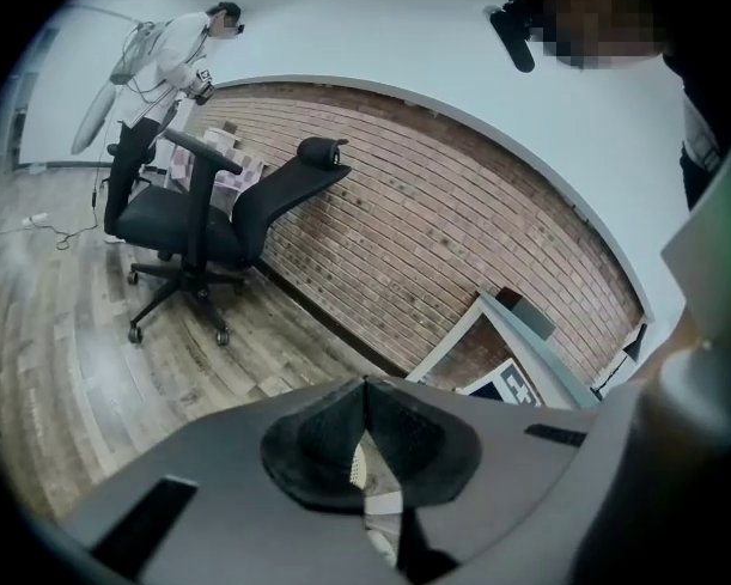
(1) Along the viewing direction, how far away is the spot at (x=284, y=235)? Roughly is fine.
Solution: It's about 45 inches away.
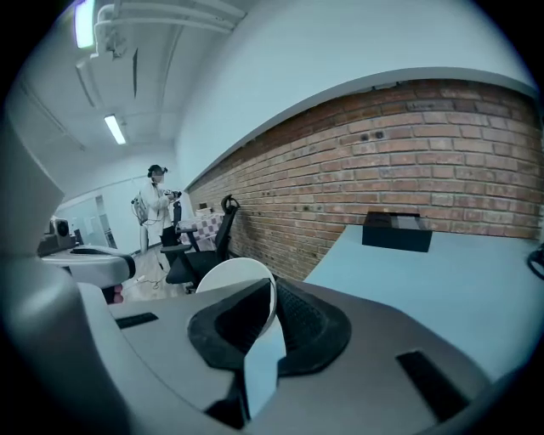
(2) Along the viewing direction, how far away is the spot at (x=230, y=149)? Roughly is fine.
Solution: It's about 42 inches away.
